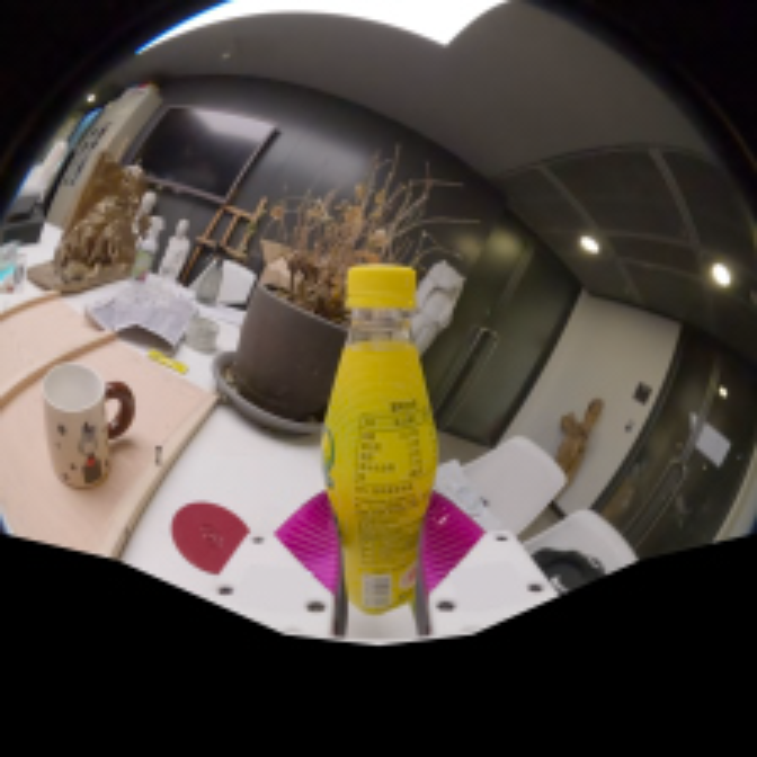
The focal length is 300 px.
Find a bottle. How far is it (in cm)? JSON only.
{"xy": [383, 441], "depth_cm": 10.4}
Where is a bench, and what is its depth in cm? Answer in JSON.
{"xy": [204, 457], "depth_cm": 32.8}
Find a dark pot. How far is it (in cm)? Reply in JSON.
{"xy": [292, 349], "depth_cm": 44.6}
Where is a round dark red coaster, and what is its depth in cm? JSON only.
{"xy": [211, 532], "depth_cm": 23.3}
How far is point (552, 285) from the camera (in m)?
3.25
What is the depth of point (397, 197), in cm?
236.5
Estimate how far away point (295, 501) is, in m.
0.35
